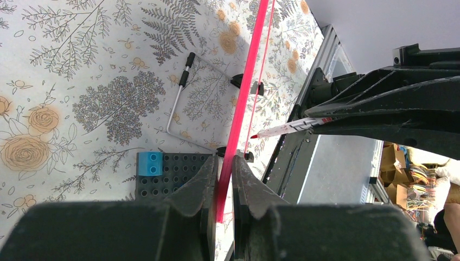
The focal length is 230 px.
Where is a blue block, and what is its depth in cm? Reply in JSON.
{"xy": [149, 159], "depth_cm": 31.4}
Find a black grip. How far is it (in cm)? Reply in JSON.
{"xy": [190, 58], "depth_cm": 39.9}
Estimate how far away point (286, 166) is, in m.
0.554
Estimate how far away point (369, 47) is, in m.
0.806
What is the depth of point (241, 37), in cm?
49.5
